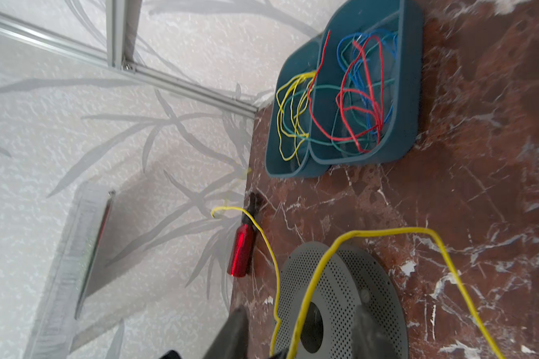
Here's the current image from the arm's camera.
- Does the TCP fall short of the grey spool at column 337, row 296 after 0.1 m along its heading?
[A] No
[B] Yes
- [B] Yes
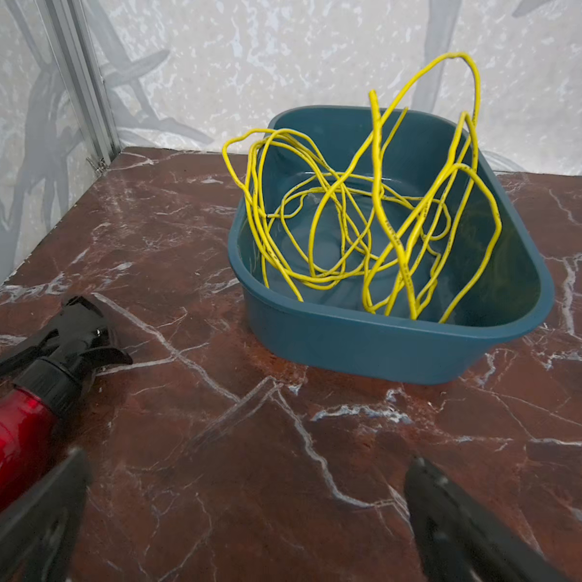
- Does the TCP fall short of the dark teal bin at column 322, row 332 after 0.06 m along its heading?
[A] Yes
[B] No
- [A] Yes
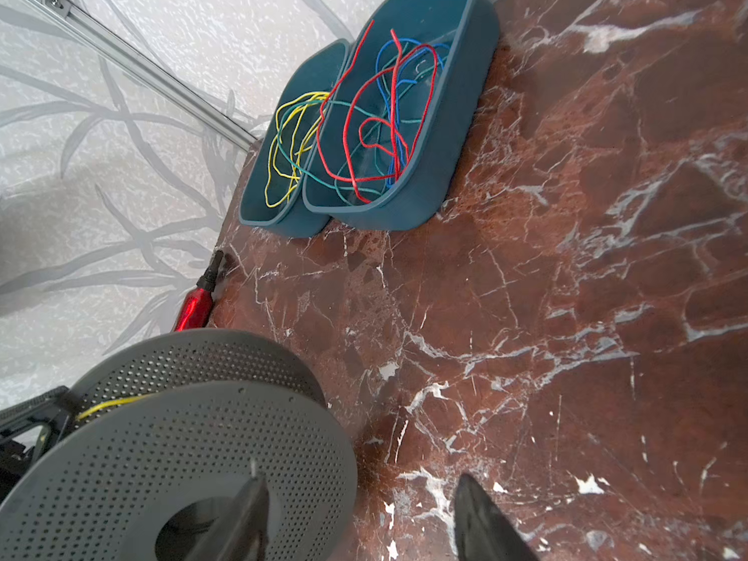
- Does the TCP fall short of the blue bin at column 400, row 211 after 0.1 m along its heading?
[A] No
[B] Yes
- [B] Yes
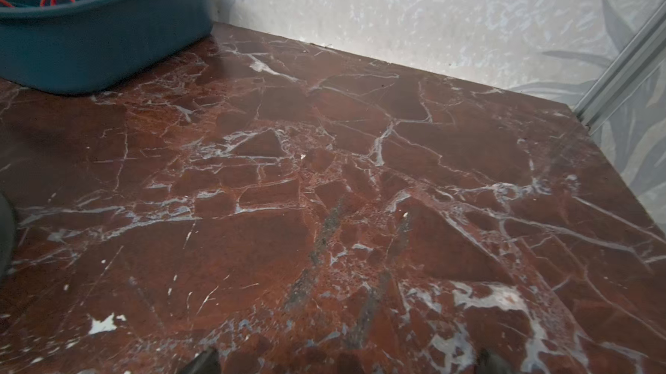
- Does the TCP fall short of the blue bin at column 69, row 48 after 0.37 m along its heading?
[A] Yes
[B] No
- [B] No
